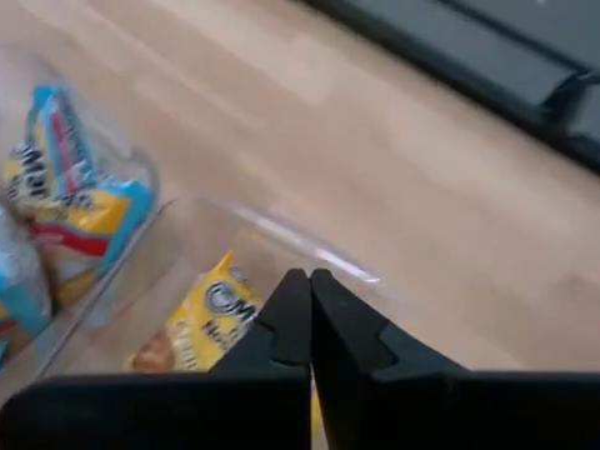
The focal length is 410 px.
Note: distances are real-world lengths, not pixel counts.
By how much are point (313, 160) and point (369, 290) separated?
0.124 m

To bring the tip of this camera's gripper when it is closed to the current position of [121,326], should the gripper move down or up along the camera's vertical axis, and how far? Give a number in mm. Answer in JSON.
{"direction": "down", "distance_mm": 58}

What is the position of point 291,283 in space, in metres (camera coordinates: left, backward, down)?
(0.002, -0.097, 0.014)

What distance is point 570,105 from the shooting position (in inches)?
15.65

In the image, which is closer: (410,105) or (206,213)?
(206,213)

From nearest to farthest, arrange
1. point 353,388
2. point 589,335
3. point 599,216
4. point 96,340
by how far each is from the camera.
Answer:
point 353,388
point 96,340
point 589,335
point 599,216

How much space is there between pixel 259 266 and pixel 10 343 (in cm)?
17.3

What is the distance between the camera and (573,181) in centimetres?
38.5

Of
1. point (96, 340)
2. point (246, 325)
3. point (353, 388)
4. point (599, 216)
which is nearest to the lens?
point (353, 388)

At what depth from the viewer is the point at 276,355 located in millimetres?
64

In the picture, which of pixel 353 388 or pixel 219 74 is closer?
pixel 353 388

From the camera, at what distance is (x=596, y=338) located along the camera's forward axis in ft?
1.091

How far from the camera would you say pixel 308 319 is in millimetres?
78

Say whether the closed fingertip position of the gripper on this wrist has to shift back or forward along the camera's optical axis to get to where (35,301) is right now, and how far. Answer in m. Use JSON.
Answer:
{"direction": "forward", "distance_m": 0.120}

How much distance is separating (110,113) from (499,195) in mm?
360

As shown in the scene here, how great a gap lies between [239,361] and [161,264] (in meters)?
0.276

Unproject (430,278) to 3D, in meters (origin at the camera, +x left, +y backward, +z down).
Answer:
(-0.105, -0.337, 0.043)

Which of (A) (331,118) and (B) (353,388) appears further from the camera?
(A) (331,118)

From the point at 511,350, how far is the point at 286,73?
312 mm

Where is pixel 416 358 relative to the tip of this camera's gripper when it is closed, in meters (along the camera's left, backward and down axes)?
(-0.015, 0.045, 0.002)

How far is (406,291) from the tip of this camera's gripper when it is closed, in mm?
238

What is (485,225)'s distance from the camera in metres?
0.360

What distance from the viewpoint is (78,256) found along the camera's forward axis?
265mm

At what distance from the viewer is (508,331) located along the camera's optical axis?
32.7 centimetres

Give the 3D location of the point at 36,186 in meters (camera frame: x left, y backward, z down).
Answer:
(0.168, -0.249, -0.024)

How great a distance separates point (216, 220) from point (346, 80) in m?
0.191

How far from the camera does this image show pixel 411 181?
1.209 feet
